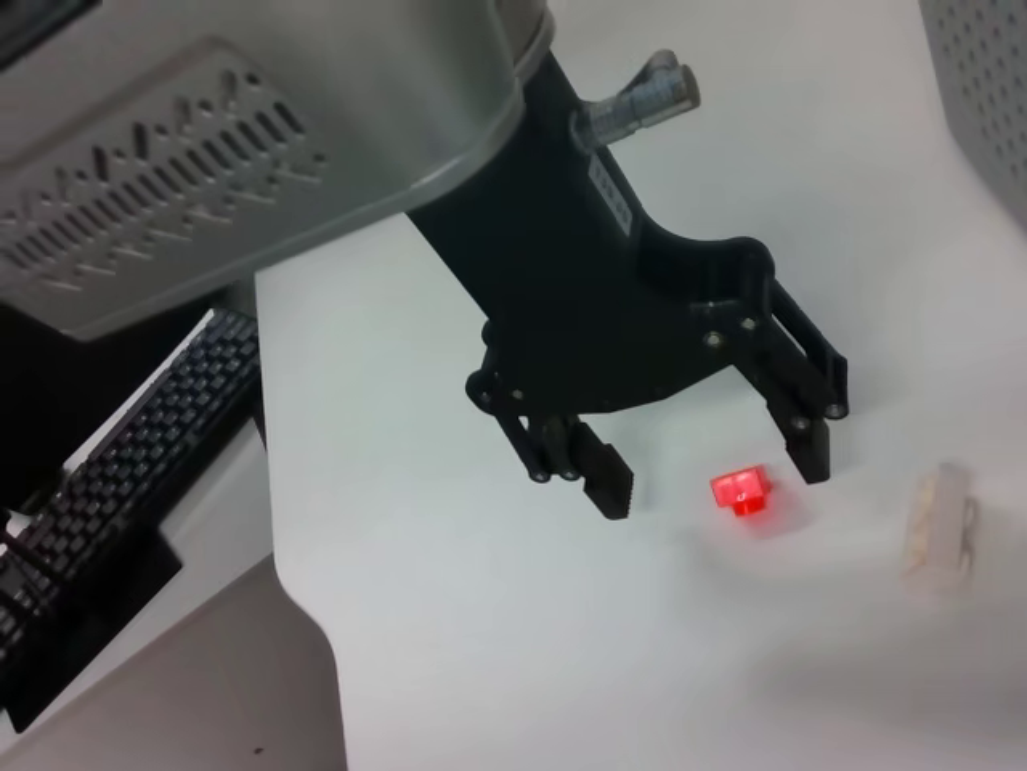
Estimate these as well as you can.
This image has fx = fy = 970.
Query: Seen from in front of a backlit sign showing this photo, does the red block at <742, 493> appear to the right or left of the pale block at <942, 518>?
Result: left
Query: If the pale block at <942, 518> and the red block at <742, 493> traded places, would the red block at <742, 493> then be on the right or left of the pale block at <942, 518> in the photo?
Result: right
